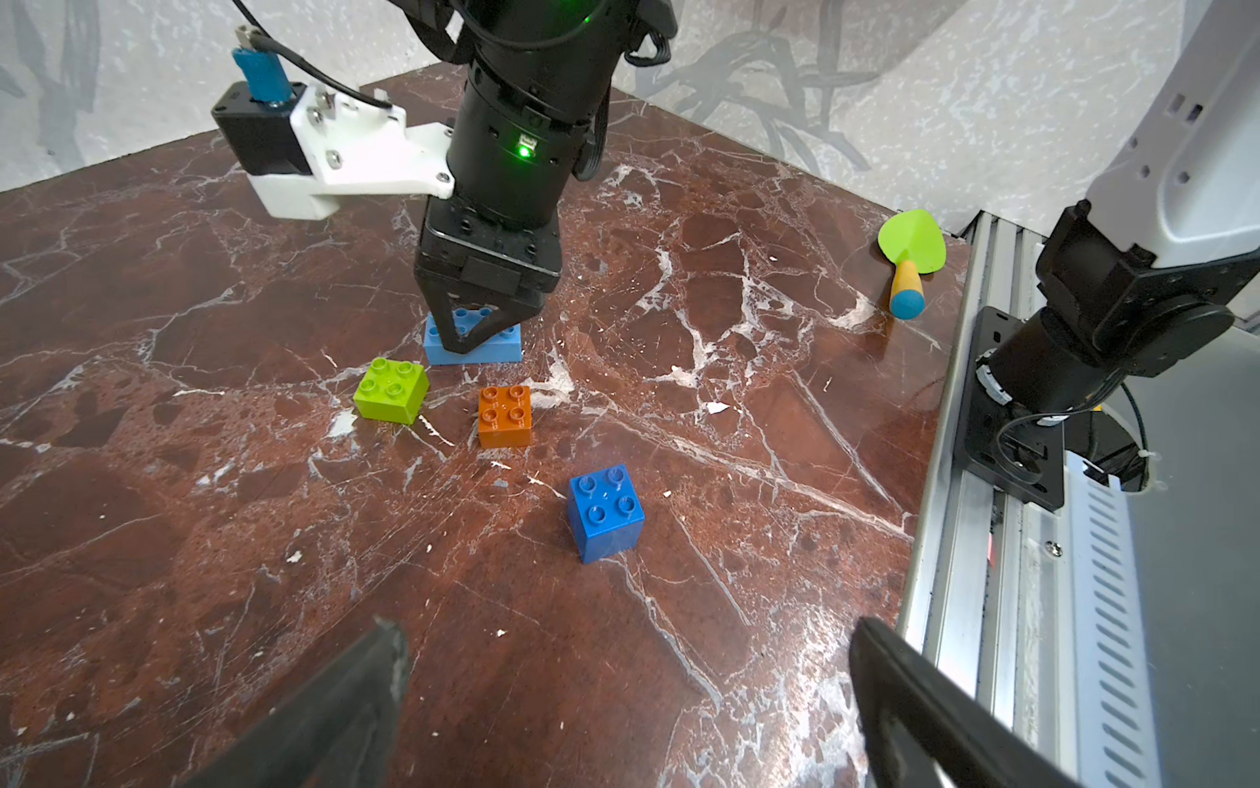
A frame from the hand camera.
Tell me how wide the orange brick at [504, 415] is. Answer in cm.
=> 3.2 cm.
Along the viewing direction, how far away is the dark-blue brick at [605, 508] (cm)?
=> 22.5 cm.
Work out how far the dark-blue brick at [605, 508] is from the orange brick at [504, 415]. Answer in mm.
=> 92 mm.
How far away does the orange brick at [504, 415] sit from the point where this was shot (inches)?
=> 10.8 in.
